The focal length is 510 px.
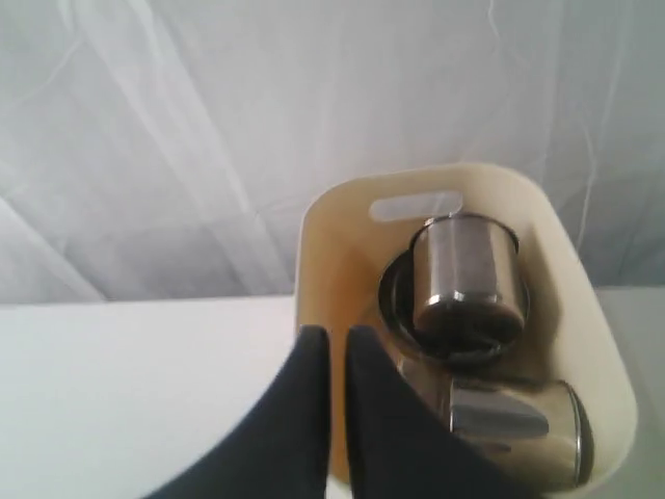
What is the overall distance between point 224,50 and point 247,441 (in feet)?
1.137

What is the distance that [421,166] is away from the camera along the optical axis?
1.487 feet

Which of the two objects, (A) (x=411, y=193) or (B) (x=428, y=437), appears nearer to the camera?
(B) (x=428, y=437)

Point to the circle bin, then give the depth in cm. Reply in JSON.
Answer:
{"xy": [323, 251], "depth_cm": 41.2}

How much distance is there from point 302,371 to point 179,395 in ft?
1.415

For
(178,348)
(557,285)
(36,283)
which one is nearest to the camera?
(557,285)

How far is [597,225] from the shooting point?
48.7 cm

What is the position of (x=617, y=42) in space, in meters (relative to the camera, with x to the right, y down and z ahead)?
(0.195, -0.125, 0.351)

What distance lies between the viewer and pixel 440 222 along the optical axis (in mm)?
398

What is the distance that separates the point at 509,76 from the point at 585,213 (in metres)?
0.175

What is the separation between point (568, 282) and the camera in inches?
13.06

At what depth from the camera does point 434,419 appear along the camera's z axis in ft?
0.259

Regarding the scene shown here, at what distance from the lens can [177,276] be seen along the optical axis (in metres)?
0.603

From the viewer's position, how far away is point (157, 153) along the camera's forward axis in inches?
18.27

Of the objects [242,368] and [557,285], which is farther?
[242,368]

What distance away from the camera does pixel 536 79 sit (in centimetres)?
37.7

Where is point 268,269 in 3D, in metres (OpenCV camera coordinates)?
(-0.070, 0.049, 0.576)

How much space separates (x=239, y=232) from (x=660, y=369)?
1.315 feet
